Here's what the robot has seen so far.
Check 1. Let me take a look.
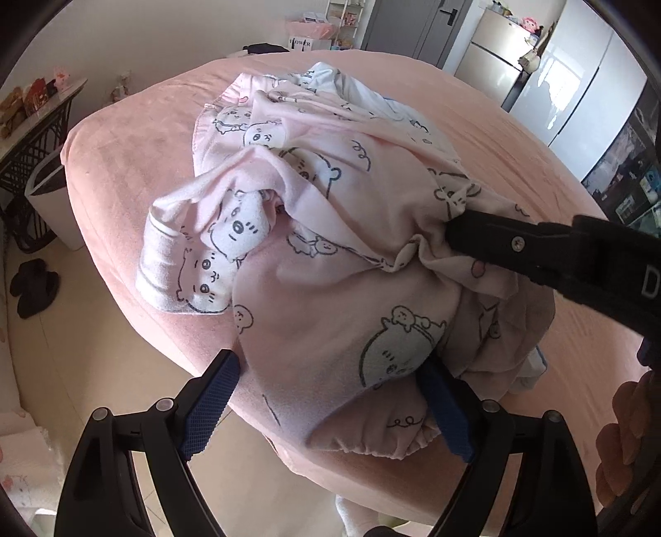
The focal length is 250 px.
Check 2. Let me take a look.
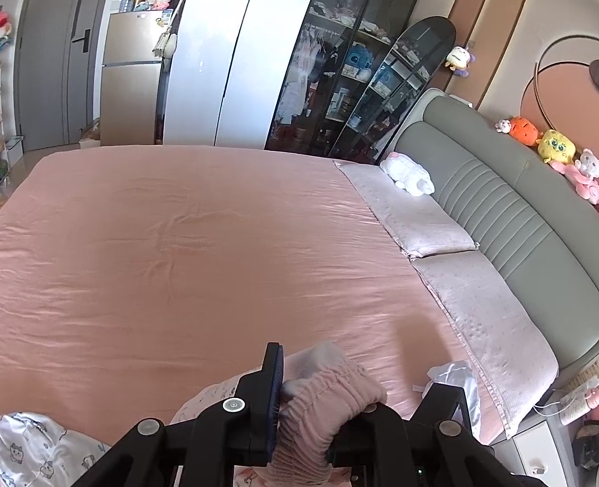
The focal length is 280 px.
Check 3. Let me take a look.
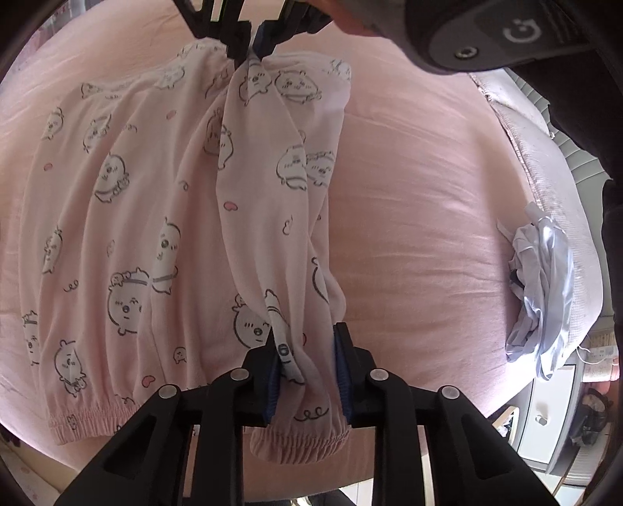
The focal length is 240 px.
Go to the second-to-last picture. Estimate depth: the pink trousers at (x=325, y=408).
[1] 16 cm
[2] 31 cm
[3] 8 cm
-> 3
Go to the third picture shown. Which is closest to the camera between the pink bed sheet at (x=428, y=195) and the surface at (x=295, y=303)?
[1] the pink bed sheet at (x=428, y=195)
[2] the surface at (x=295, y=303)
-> 2
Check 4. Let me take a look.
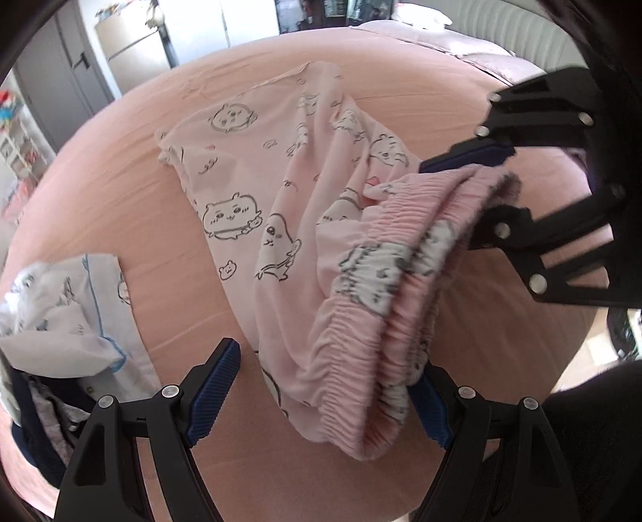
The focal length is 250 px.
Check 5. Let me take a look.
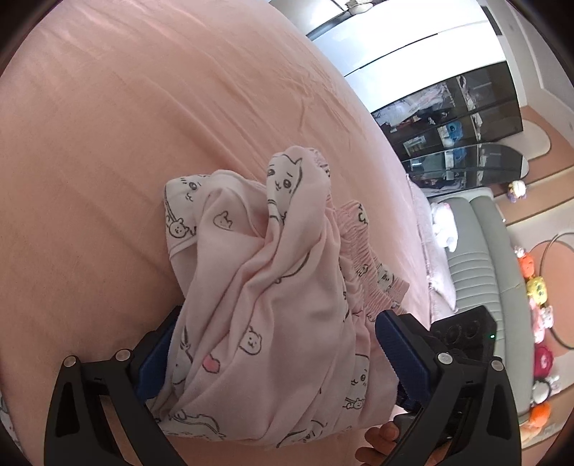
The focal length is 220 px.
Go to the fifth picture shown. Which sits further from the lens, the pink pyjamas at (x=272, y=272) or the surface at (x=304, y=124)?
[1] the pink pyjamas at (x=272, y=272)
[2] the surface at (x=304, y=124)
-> 2
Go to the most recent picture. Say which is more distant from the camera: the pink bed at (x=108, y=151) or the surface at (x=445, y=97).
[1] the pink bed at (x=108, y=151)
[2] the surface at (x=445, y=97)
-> 2
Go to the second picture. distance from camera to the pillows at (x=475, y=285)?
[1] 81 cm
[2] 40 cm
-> 1
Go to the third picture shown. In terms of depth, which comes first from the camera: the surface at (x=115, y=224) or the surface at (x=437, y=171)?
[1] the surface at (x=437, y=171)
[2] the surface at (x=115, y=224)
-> 2
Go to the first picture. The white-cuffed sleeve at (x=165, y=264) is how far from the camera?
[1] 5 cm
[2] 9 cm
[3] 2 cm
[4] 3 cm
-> 2
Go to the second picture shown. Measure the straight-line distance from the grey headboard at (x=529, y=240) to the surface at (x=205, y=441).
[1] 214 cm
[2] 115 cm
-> 2
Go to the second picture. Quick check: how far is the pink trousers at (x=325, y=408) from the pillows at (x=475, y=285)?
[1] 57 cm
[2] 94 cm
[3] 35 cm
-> 2
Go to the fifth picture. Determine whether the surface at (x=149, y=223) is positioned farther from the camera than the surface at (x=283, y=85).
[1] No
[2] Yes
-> 1
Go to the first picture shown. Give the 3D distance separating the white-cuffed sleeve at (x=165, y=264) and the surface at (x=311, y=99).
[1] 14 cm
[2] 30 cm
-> 1
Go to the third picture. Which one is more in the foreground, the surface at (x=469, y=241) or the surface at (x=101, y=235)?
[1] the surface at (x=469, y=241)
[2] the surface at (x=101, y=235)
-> 2
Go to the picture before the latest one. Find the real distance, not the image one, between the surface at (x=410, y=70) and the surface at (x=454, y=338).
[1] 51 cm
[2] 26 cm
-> 1
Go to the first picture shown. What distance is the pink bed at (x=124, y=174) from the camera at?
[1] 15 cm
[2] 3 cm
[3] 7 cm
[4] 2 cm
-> 1
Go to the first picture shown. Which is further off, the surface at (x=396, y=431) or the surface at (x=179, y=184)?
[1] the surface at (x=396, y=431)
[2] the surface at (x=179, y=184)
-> 2
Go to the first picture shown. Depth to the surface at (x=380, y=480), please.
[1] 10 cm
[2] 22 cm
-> 1
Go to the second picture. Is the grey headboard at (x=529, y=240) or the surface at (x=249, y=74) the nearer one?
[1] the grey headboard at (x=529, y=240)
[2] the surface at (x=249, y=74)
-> 1
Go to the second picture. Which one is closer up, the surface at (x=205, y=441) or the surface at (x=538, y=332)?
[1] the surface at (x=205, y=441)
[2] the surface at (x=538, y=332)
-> 1
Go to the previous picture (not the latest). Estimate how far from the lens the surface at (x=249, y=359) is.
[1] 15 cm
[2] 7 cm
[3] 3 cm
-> 1
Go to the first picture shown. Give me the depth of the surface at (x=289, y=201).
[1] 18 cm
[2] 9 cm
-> 2
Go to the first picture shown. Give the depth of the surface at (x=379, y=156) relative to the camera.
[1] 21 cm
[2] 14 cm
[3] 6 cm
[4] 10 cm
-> 4
